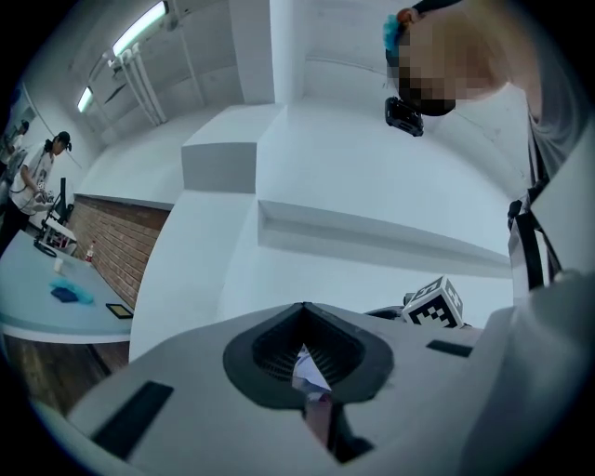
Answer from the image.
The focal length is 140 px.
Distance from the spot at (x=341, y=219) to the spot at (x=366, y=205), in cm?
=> 12.4 centimeters
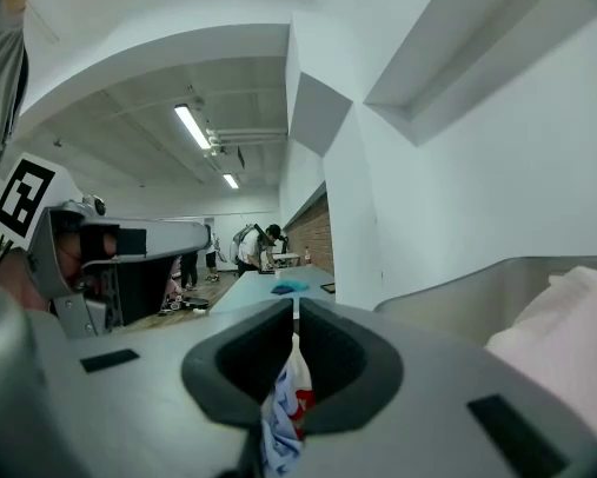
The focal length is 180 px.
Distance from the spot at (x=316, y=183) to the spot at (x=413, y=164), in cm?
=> 80.5 centimeters
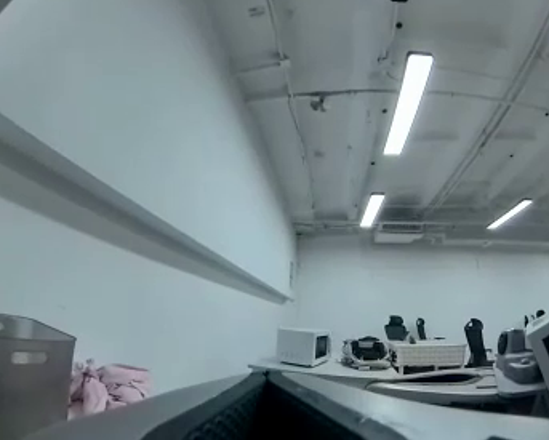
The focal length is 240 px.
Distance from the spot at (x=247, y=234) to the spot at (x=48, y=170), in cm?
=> 162.6 centimeters
